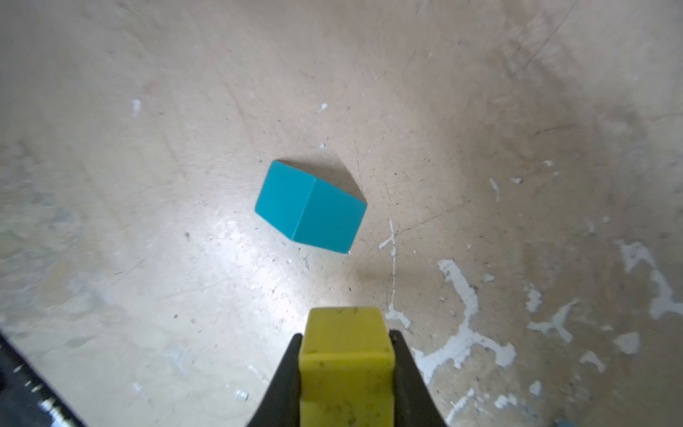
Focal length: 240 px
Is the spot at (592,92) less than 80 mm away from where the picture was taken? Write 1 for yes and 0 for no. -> 0
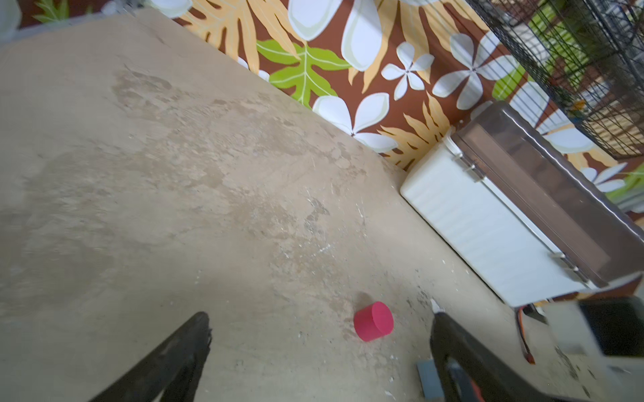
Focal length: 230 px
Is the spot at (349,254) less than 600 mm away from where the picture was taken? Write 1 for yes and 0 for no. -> 1
